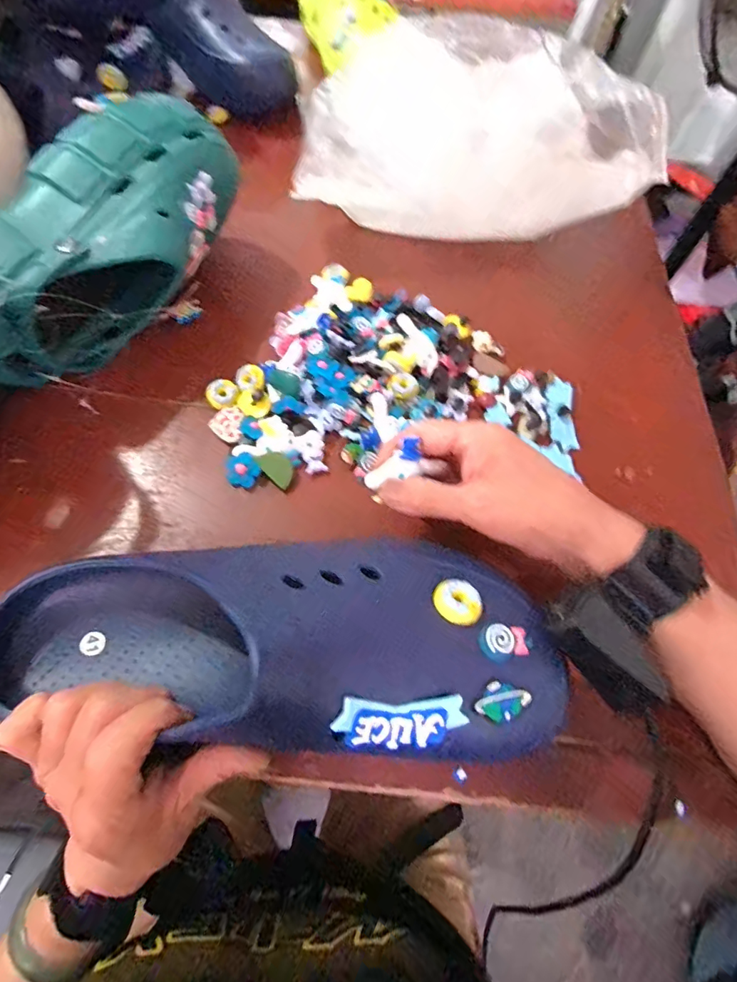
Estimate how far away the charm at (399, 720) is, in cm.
21.4
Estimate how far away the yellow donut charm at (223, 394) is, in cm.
37.5
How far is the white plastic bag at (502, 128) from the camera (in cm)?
45.8
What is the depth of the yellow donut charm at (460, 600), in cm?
24.9
